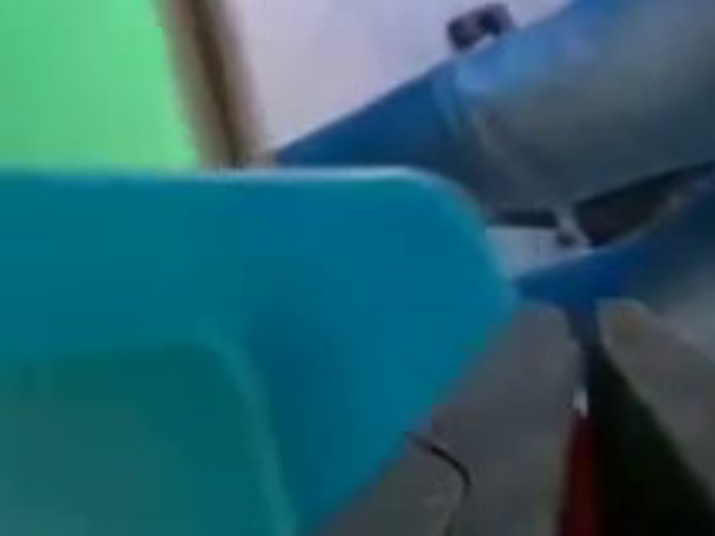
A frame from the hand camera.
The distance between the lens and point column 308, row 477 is 21.5 cm.
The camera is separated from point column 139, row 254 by 17.1 cm.
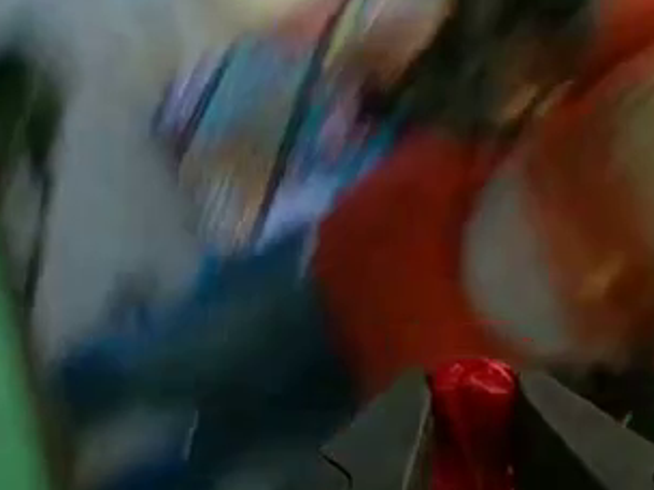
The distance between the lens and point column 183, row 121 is 228.0 cm.
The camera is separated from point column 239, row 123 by 217.2 cm.
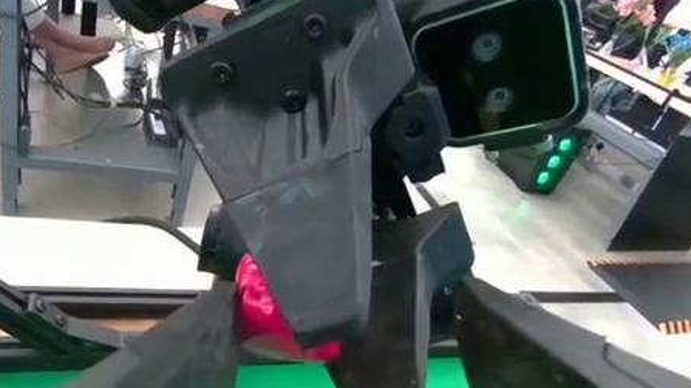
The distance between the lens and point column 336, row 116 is 11.2 cm.
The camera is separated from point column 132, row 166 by 177.8 cm.
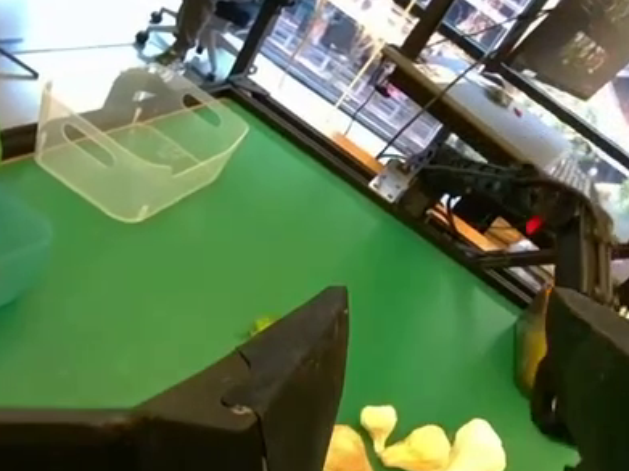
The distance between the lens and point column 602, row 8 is 105.0 cm.
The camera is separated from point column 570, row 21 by 104.2 cm.
